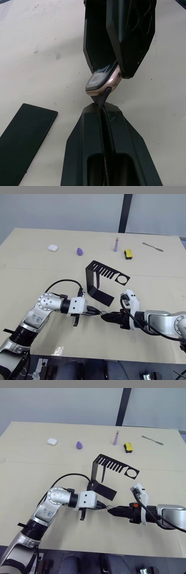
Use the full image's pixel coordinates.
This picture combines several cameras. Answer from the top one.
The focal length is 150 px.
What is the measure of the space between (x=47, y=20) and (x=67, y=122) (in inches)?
11.40

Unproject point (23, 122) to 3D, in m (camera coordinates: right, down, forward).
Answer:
(-0.083, 0.035, 0.177)

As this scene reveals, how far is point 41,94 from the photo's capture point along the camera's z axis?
20.3 centimetres

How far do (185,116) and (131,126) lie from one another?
0.092 m

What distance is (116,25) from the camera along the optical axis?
0.075 metres

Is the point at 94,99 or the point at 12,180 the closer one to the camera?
the point at 94,99

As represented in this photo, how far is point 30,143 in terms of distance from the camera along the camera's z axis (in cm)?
15.9

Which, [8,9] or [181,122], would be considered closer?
[181,122]

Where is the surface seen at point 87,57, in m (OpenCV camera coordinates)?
(-0.005, -0.028, 0.119)

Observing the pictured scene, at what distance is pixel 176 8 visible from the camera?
0.811ft

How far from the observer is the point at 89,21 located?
4.63 inches

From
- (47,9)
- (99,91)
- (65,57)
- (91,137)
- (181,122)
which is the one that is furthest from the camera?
(47,9)

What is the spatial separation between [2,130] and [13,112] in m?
0.025

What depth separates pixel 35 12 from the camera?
15.74 inches

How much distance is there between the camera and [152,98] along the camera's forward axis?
156mm

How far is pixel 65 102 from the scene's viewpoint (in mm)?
184
